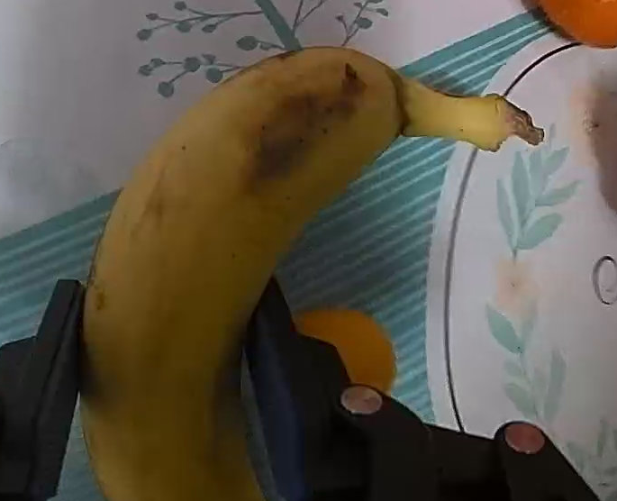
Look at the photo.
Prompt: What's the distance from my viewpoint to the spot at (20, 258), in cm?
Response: From the lens, the spot at (20, 258) is about 13.6 centimetres away.

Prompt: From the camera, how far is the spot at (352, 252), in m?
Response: The range from the camera to the spot at (352, 252) is 0.158 metres.

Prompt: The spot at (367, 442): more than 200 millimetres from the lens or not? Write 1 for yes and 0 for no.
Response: 0

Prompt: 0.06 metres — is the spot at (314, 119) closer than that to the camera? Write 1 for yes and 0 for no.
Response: 0

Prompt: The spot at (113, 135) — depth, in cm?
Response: The spot at (113, 135) appears at a camera distance of 14.5 centimetres.

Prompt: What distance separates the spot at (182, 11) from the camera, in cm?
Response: The spot at (182, 11) lies at roughly 15.3 centimetres from the camera.

